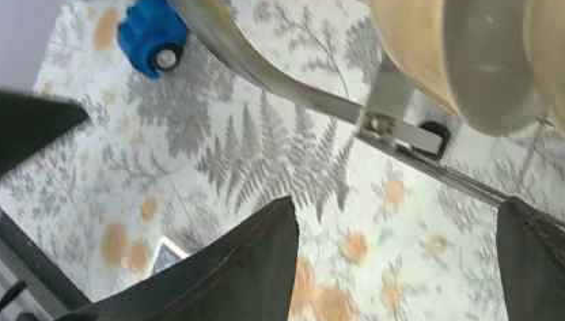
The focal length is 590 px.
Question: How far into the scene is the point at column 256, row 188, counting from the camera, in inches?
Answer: 16.6

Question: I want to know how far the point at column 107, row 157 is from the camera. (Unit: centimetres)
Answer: 57.5

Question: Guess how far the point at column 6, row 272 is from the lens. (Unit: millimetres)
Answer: 681

